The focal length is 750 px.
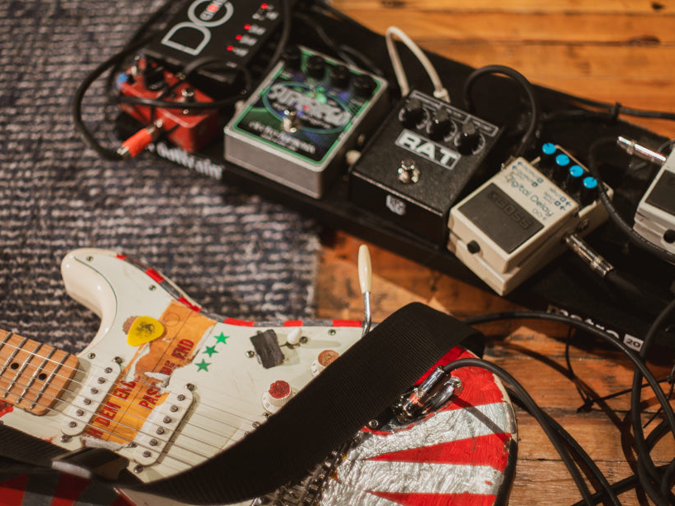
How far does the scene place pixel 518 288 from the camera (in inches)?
44.2

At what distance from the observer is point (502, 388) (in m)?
0.96

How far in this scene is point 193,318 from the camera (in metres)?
1.03

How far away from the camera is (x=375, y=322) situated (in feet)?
3.81

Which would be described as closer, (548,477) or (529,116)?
(548,477)

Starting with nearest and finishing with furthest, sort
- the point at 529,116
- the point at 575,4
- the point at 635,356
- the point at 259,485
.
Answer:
1. the point at 259,485
2. the point at 635,356
3. the point at 529,116
4. the point at 575,4

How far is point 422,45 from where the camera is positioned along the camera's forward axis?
4.75ft

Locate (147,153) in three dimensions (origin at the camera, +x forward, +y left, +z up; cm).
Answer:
(131, 33, 18)

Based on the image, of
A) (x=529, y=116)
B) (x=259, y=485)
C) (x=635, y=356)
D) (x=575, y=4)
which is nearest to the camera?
(x=259, y=485)

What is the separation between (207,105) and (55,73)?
0.42 metres

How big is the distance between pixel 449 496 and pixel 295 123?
592 millimetres

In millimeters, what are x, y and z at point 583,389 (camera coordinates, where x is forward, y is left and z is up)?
(1124, -354, -197)

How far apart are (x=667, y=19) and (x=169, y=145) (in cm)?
97

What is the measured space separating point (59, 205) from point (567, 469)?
89cm

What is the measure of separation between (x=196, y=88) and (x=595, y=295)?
70 cm

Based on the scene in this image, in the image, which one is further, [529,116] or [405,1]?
[405,1]

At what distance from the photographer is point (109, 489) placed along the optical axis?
90 cm

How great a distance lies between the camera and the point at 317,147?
1.15 m

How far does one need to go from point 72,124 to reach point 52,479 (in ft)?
2.28

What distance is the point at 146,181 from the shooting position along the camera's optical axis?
4.22ft

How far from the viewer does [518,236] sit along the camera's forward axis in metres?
1.04

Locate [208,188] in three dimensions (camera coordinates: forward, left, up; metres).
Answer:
(1.28, 0.22, 0.11)
